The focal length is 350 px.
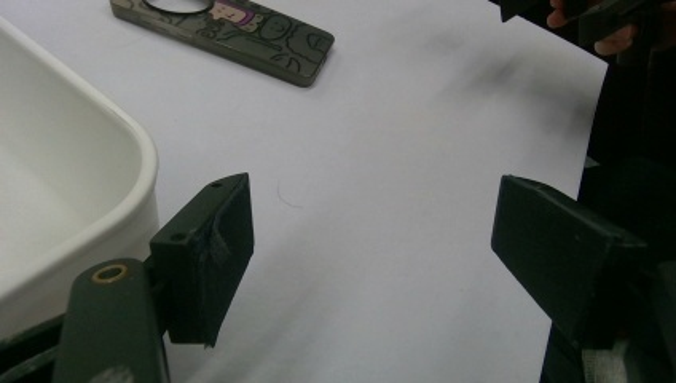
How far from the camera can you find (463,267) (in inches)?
8.00

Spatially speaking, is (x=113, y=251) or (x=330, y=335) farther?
(x=330, y=335)

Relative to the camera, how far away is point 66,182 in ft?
0.487

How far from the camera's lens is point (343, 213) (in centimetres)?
20.5

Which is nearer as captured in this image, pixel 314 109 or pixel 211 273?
pixel 211 273

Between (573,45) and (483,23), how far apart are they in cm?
14.0

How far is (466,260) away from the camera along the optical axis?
207 millimetres

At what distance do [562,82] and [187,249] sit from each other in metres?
0.457

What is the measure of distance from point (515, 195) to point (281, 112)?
18.5 centimetres

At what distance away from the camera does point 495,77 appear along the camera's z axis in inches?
14.26

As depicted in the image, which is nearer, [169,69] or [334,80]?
[169,69]

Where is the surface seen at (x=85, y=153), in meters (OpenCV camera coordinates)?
(-0.080, -0.012, 0.108)

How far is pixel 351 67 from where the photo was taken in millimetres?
306

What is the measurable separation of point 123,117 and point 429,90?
11.00 inches

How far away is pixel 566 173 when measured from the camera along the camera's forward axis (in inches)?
11.44

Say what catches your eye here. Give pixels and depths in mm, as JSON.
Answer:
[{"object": "phone case", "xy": [262, 35], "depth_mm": 279}]

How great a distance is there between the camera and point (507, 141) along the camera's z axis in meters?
0.297

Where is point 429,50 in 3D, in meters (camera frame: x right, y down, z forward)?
(0.097, -0.148, 0.362)
